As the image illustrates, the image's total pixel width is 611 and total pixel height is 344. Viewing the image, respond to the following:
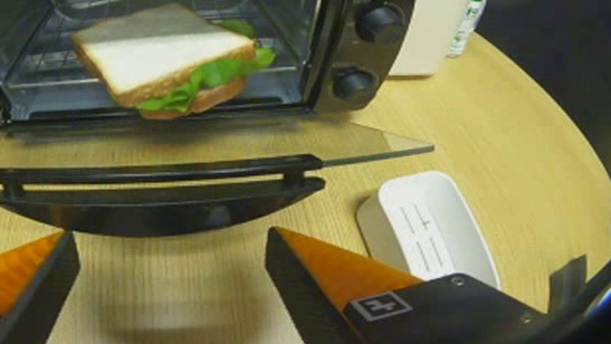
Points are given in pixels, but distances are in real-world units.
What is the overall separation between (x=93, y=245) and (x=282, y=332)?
0.526 ft

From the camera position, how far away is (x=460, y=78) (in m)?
0.487

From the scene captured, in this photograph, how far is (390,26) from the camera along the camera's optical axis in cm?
24.8

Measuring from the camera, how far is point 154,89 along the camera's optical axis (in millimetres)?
227

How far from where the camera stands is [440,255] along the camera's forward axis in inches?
11.54

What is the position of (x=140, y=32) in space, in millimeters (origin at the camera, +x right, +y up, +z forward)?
(-136, 137, 267)

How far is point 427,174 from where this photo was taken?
286 millimetres

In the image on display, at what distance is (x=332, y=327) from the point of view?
9.6 centimetres

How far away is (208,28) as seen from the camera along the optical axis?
28.1 cm

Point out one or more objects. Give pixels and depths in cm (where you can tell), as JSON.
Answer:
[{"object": "black handle", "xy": [155, 209]}, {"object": "white box", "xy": [431, 24], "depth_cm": 36.5}, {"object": "small bottle", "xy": [469, 1]}, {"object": "white dish", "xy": [427, 229], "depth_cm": 30.5}, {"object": "black toaster oven", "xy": [366, 48], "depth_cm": 27.5}]

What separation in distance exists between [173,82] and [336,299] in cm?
19.9

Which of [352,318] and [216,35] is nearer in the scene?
[352,318]

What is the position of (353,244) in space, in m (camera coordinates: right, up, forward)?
(0.042, -0.067, 0.293)

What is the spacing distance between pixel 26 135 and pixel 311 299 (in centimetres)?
30.8

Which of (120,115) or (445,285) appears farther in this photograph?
(120,115)

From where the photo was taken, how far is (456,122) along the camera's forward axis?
0.419 metres

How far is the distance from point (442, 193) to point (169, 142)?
248 mm
